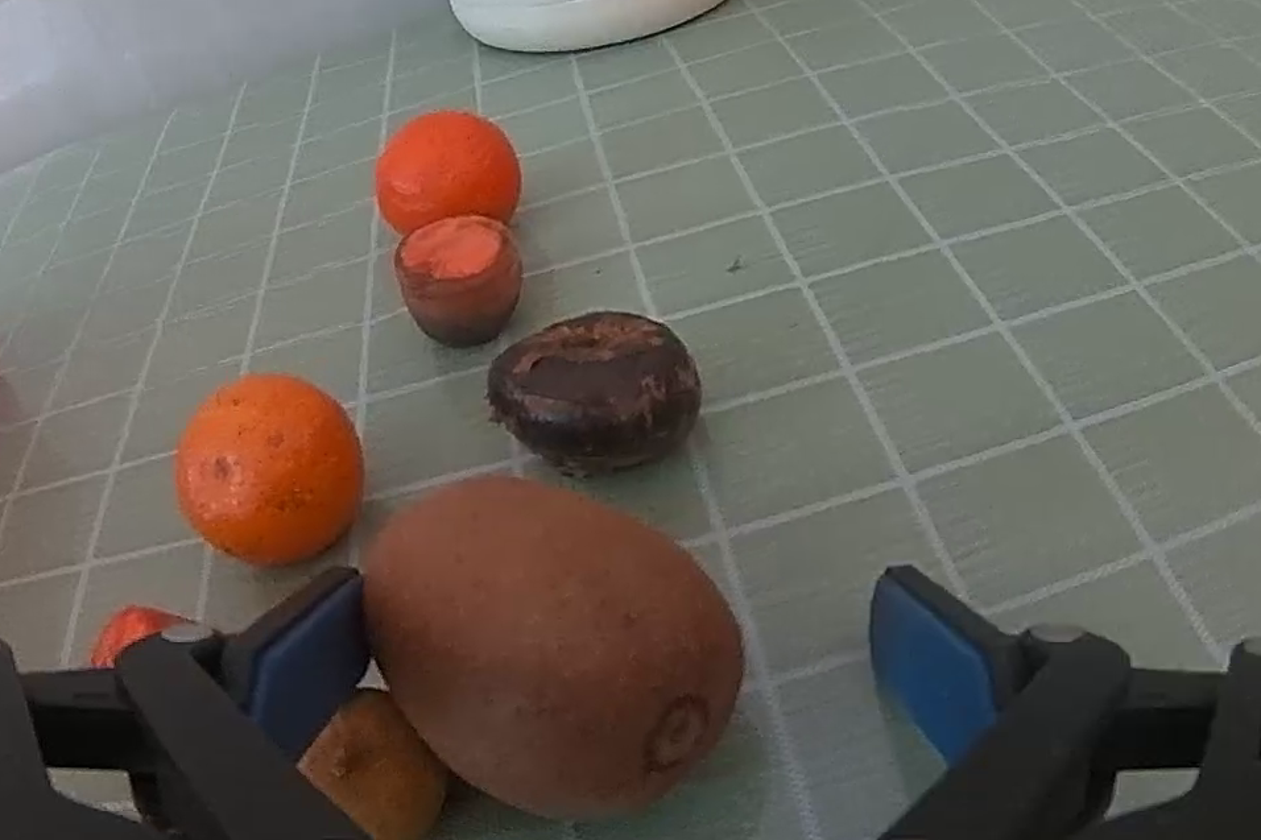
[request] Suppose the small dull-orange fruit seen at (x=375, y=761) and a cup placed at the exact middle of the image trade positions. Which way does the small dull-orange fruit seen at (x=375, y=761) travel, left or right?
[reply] right
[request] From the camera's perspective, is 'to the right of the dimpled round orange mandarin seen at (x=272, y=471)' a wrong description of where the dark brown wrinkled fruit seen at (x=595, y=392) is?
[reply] no
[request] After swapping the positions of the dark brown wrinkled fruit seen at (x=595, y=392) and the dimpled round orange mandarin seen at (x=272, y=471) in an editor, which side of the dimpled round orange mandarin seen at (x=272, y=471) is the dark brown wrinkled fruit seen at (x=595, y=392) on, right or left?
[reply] left
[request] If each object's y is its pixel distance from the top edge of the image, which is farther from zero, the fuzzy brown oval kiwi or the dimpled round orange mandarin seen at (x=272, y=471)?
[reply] the fuzzy brown oval kiwi
